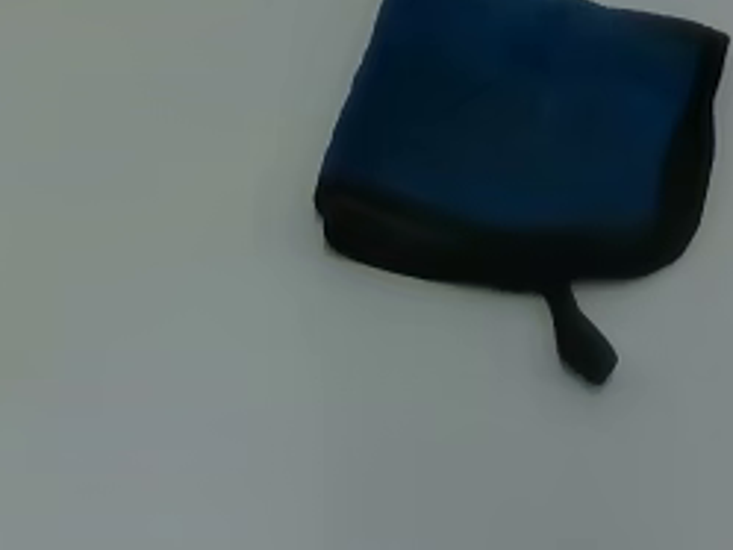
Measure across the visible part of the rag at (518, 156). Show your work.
True size ~ 11.7 cm
Opposite edges: (350, 93), (700, 224)
Size in the image = sqrt((700 - 350)**2 + (224 - 93)**2) = 374 px
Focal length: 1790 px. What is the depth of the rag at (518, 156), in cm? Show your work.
Depth = focal length * true size / size in the image = 1790 * 11.7 / 374 = 56.0 cm
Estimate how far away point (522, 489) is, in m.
0.521
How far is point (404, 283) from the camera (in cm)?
55.8
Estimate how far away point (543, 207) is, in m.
0.553
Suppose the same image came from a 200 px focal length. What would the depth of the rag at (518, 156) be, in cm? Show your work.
Depth = focal length * true size / size in the image = 200 * 11.7 / 374 = 6.3 cm
